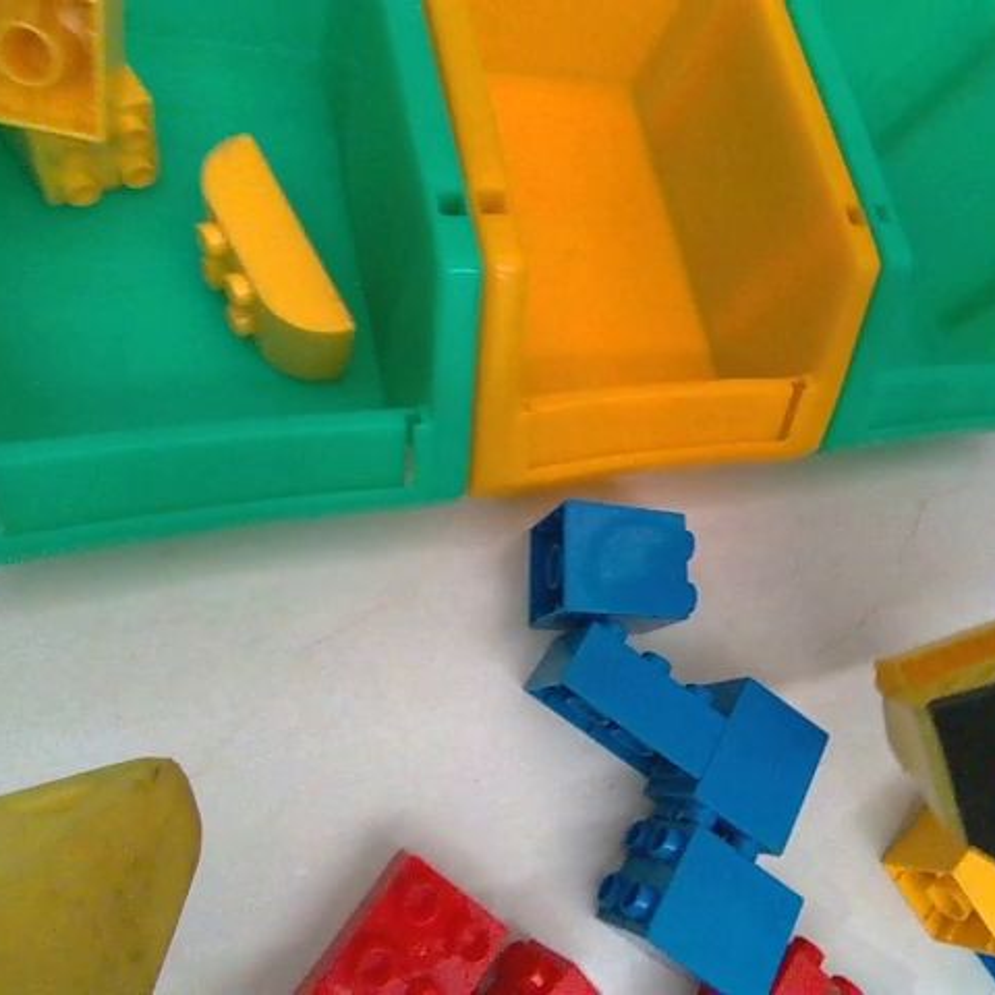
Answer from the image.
How far back from the lens is the blue lego at (608, 560)?
Answer: around 9.0 inches
Hey, how wide's the blue lego at (608, 560)?
Answer: around 1.2 inches
The large red lego at (417, 937) is how far from the camera?
Answer: around 7.6 inches
Distance from the blue lego at (608, 560) to the orange bin at (676, 239)?
Answer: around 5.6 inches
